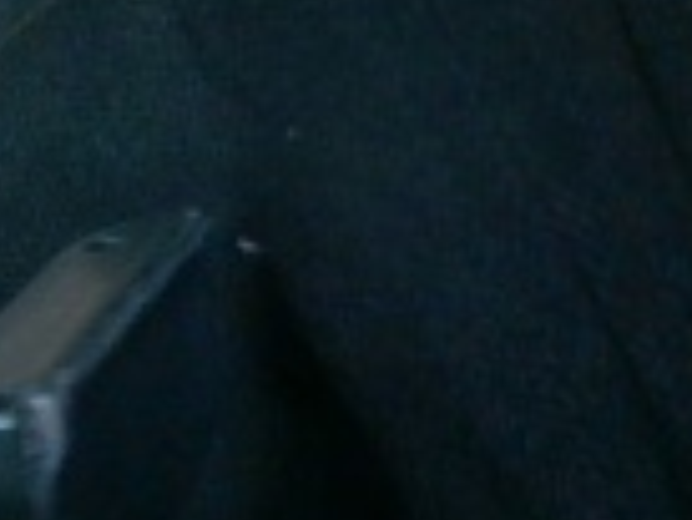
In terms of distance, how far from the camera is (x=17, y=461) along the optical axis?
6.9cm

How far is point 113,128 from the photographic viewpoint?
12.7 cm

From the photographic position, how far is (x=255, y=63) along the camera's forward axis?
121 mm

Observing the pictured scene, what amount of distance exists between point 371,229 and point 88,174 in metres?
0.035

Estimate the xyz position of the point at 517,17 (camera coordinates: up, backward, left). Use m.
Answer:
(0.026, -0.117, -0.019)

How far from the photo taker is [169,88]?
0.407 ft

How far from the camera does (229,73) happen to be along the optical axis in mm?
121

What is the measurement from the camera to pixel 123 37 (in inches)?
4.99

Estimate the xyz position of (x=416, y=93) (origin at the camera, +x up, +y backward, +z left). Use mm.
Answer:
(18, -116, -8)

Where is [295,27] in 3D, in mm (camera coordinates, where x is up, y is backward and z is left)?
(25, -120, 5)

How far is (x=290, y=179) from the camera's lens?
0.118 m

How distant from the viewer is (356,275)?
113 mm

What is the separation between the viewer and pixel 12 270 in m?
0.129
